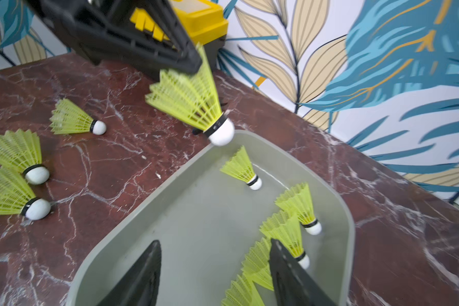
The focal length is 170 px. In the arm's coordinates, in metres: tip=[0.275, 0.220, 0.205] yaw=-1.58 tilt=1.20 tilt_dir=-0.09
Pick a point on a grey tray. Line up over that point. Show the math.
Grey tray: pixel (202, 213)
Where the gripper would land: (188, 288)
Error right in the image ≈ 0.013 m
Error up in the image ≈ 0.097 m
Image right, in the arm's axes = (cos(yaw), sin(yaw)) = (cos(-1.58), sin(-1.58)) = (-0.009, -1.000)
Image up, in the arm's axes = (-sin(yaw), cos(yaw)) = (1.000, -0.009)
Move = error right · image right + error up · image up = 0.013 · (-0.009, -1.000) + 0.097 · (1.000, -0.009) = (0.097, -0.014) m
Target = tip + move = (0.275, 0.220) + (0.097, -0.014) = (0.372, 0.206) m
Distance to move = √(0.097² + (-0.014)²) = 0.098 m
Lined up already (within 0.02 m)? 0.098 ≥ 0.02, so no
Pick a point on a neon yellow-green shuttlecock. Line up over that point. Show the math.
Neon yellow-green shuttlecock: pixel (242, 293)
Where the gripper would land: (188, 288)
Error right in the image ≈ 0.072 m
Error up in the image ≈ -0.004 m
Image right, in the arm's axes = (cos(yaw), sin(yaw)) = (cos(-1.58), sin(-1.58)) = (-0.009, -1.000)
Image up, in the arm's axes = (-sin(yaw), cos(yaw)) = (1.000, -0.009)
Move = error right · image right + error up · image up = 0.072 · (-0.009, -1.000) + (-0.004) · (1.000, -0.009) = (-0.005, -0.072) m
Target = tip + move = (0.275, 0.220) + (-0.005, -0.072) = (0.270, 0.148) m
Distance to move = √((-0.005)² + (-0.072)²) = 0.072 m
Lined up already (within 0.02 m)? 0.072 ≥ 0.02, so no
